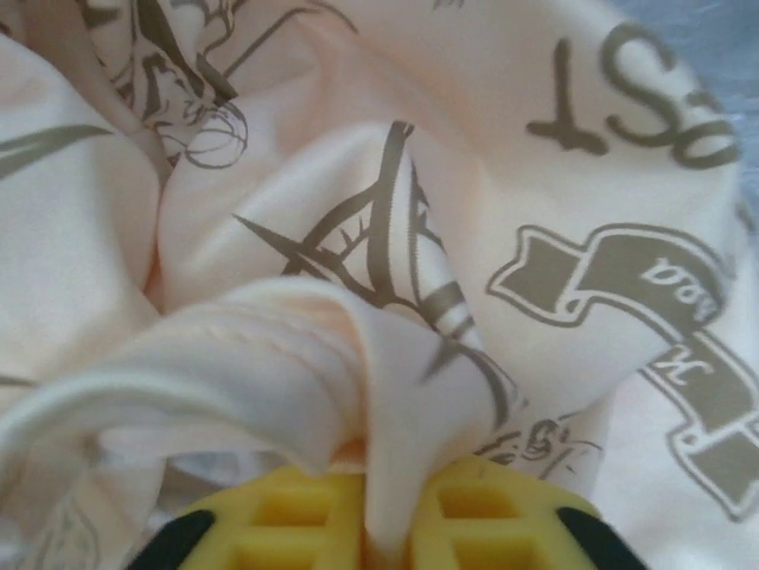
In the camera on the hand, the cloth seen at (388, 238) is how much up or down from the gripper center line?
1: up: 4.1 centimeters 2: down: 4.1 centimeters
Answer: 1: up: 4.1 centimeters
Along the gripper's forward direction, how far do the fingertips have left to the cloth seen at (388, 238)?
Answer: 1.8 centimeters
